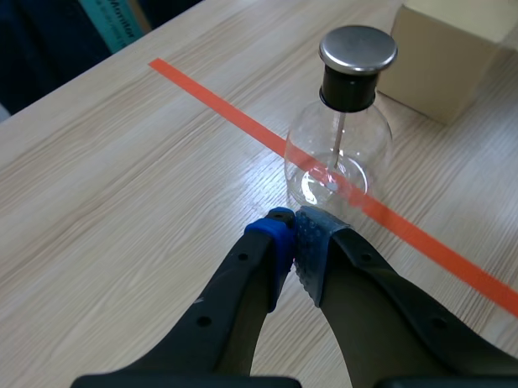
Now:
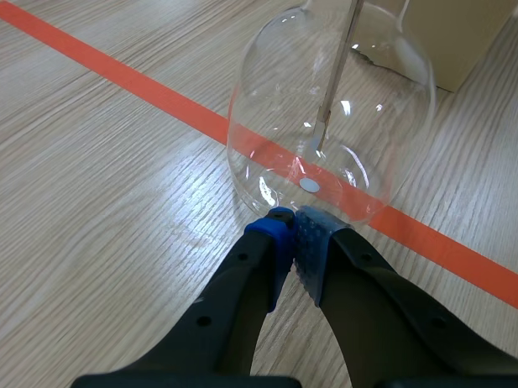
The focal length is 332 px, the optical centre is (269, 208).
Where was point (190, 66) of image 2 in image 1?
[268, 105]
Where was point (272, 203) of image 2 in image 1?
[309, 197]
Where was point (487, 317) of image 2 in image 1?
[421, 270]
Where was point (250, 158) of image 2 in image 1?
[299, 167]
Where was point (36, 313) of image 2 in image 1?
[188, 240]
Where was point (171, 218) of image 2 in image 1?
[252, 200]
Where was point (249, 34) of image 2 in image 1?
[309, 79]
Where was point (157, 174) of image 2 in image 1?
[246, 174]
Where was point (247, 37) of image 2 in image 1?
[307, 81]
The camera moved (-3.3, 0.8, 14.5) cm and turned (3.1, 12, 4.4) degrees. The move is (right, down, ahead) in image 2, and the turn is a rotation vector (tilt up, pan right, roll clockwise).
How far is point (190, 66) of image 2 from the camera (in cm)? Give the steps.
In image 1: (268, 105)
Lens distortion: small
Corrected for the turn = (268, 105) rotated by (-3.1, -12, -4.4) degrees = (191, 125)
Disparity in y = 125 - 66 = 59 px
Pixels from centre = 125 - 208 = -83 px
Depth = (focal length × move down - pixels from centre × move ahead) / disparity = (332 × 0.8 - (-83) × 14.5) / 59 = (265.6 - (-1203.5)) / 59 = 1469.1 / 59 = 24.9 cm
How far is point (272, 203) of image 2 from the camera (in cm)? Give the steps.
In image 1: (309, 197)
Lens distortion: small
Corrected for the turn = (309, 197) rotated by (-3.1, -12, -4.4) degrees = (239, 215)
Disparity in x = 239 - 272 = -33 px
Pixels from centre = 239 - 269 = -30 px
Depth = (focal length × move right - pixels from centre × move ahead) / disparity = (332 × (-3.3) - (-30) × 14.5) / (-33) = (-1095.6 - (-435)) / (-33) = -660.6 / (-33) = 20.0 cm
